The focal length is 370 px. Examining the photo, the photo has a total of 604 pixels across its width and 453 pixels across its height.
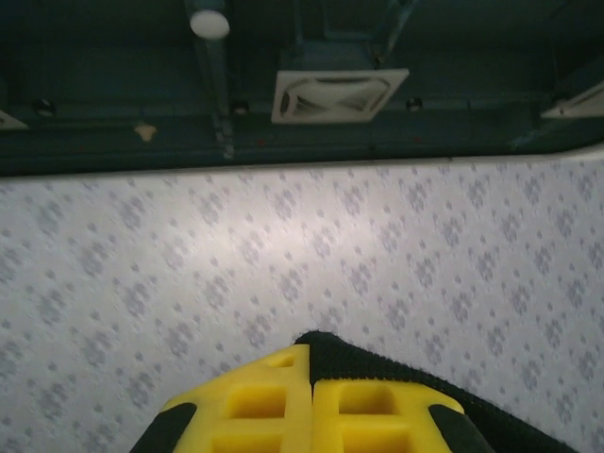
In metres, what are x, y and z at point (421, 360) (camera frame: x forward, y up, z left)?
(0.610, -0.220, -0.190)

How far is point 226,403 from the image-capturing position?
65 mm

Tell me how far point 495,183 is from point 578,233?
0.190m

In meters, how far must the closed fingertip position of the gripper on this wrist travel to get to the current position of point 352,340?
0.528

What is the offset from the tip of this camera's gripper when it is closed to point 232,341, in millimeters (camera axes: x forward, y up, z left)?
(471, -139, 114)

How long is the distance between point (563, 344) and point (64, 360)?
817 mm

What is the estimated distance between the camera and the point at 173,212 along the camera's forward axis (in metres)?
0.571

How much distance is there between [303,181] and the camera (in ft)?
2.006

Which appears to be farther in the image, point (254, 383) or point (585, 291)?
point (585, 291)

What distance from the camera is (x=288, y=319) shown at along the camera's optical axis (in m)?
0.582

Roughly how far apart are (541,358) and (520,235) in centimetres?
21.8

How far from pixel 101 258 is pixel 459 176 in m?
0.604

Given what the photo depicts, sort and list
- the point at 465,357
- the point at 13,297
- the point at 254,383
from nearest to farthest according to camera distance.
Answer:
1. the point at 254,383
2. the point at 13,297
3. the point at 465,357

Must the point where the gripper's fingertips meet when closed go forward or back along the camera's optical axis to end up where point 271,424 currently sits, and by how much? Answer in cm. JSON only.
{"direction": "back", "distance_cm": 3.5}

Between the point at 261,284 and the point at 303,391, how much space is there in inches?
20.56

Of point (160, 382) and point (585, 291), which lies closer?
point (160, 382)

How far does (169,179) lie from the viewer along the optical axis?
1.887ft

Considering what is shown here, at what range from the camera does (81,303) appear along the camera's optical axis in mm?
534

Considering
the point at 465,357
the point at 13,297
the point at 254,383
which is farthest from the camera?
the point at 465,357

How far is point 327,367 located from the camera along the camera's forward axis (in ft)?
0.250

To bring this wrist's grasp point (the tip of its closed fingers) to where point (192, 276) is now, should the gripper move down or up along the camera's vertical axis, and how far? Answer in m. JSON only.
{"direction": "down", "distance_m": 0.040}

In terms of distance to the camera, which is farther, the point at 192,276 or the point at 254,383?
the point at 192,276

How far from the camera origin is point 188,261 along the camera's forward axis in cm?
56.6

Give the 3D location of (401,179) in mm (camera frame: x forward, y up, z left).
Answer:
(640, 82, -164)

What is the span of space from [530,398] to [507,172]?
401mm

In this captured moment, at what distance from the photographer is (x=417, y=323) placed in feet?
2.021

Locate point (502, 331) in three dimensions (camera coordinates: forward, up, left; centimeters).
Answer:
(63.9, -18.2, -34.1)
